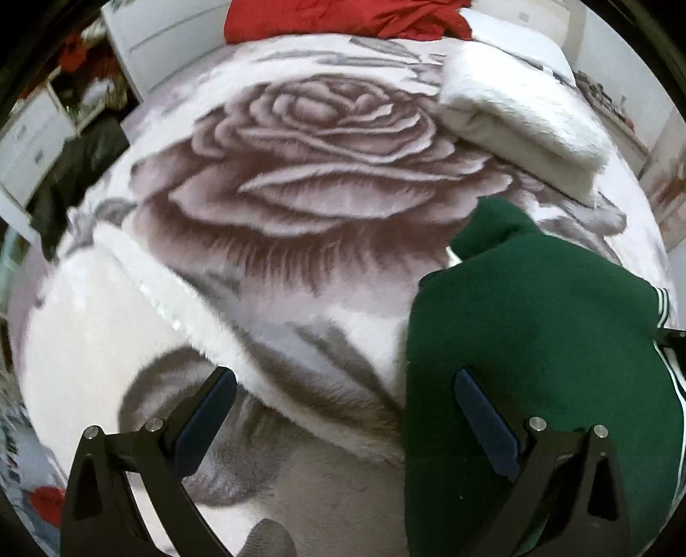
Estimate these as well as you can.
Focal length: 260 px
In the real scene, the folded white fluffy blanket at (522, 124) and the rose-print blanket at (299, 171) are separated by 0.254 m, point to point.
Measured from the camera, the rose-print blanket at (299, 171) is 0.239 m away.
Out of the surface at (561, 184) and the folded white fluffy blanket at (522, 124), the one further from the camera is the surface at (561, 184).
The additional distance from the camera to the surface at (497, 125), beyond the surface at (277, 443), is 0.070 m.
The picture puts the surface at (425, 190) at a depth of 0.234 m.
